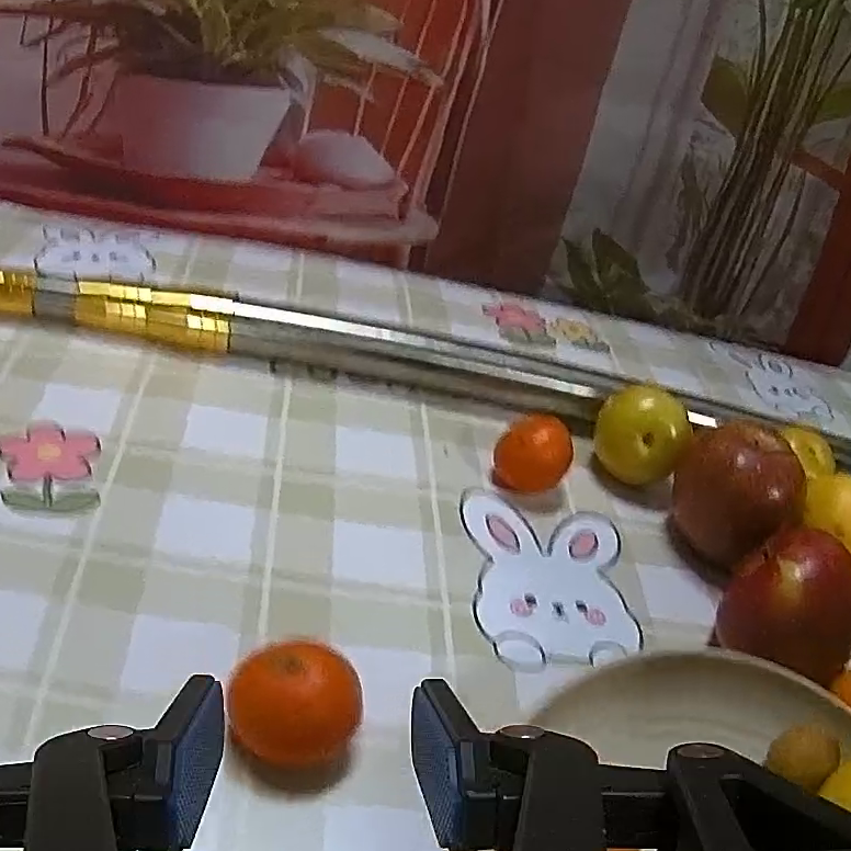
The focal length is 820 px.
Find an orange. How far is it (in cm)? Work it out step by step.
Pixel: (295, 692)
Endpoints: (293, 640), (293, 768)
Size in the image = 768 - 640 = 128 px
Real size ~ 3.7 cm
Depth = focal length * real size / size in the image = 820 * 3.7 / 128 = 23.7 cm
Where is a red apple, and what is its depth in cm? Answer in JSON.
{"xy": [795, 599], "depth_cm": 26.4}
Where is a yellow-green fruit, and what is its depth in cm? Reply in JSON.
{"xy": [643, 435], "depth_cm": 35.6}
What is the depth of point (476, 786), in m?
0.105
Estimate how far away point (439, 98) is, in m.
0.615
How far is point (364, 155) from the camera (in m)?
0.646
